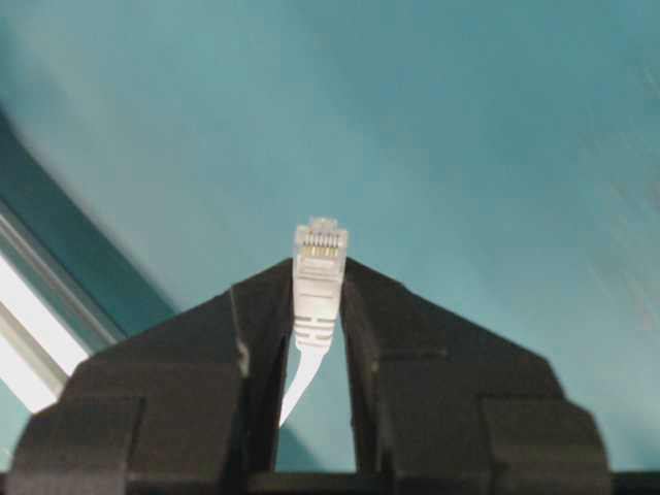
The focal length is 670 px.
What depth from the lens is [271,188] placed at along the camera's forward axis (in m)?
0.240

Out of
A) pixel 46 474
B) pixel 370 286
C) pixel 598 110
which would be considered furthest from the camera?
pixel 598 110

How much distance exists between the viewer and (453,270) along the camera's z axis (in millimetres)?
235

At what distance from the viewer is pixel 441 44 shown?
0.231 meters

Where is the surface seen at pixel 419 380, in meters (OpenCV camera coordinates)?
(0.012, 0.015, 0.084)

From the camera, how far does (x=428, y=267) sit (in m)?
0.236

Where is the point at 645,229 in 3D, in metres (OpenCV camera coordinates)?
(0.109, -0.010, 0.228)

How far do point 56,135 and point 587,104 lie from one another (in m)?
0.189

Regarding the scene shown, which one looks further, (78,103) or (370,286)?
(78,103)

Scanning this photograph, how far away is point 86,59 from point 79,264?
0.075m

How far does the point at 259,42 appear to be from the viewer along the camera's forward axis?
0.237 metres

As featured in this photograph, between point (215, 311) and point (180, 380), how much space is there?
0.024m

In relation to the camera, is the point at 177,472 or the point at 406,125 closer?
the point at 177,472

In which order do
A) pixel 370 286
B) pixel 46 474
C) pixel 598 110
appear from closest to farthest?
pixel 46 474, pixel 370 286, pixel 598 110

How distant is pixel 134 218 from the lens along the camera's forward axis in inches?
9.64

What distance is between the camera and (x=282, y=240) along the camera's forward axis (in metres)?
0.240

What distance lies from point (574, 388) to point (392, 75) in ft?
0.413

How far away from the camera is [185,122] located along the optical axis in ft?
0.792

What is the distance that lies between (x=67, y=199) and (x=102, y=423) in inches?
7.54

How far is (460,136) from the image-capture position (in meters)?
0.232

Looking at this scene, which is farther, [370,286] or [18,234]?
[18,234]

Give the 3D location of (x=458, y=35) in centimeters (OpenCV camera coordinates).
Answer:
(4.6, -7.6, 23.1)

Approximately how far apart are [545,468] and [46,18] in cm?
24.0
